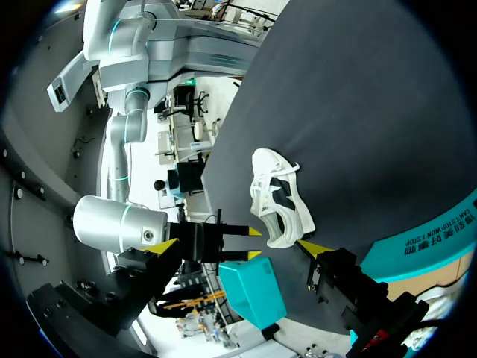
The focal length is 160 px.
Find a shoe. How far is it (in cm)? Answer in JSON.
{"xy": [277, 203], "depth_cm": 36.4}
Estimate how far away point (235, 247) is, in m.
0.862
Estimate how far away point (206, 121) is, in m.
3.388
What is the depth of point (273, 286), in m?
0.513
